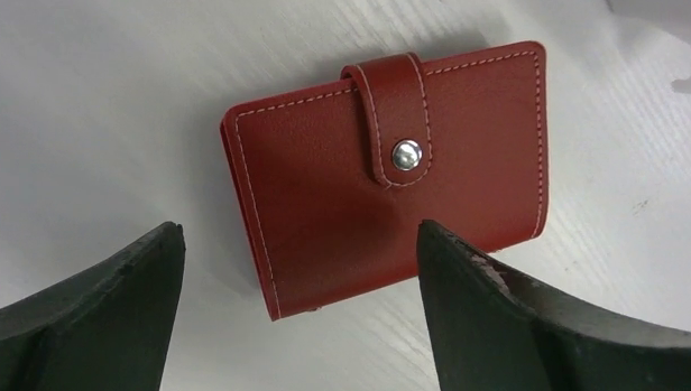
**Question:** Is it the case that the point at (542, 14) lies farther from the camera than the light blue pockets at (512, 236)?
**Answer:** No light blue pockets in view, so I can't say.

